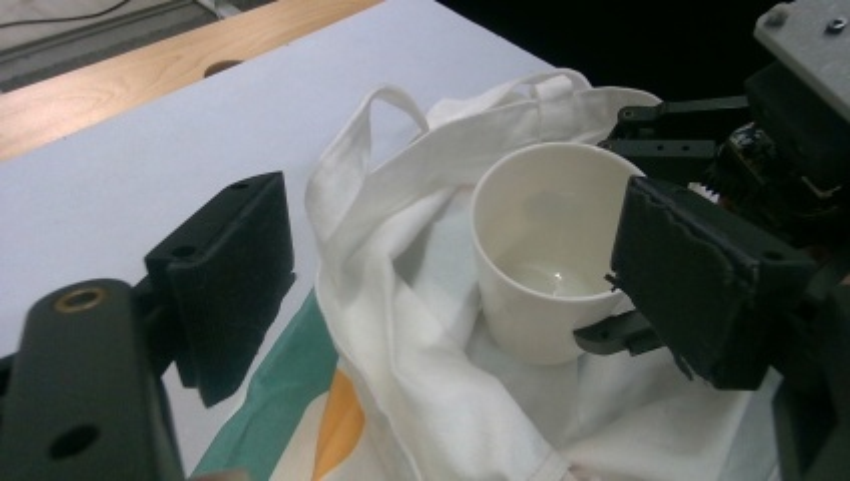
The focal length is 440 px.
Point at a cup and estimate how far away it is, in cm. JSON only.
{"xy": [550, 193], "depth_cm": 21.6}
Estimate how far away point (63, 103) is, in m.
0.35
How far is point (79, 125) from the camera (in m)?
0.34
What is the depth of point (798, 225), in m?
0.16
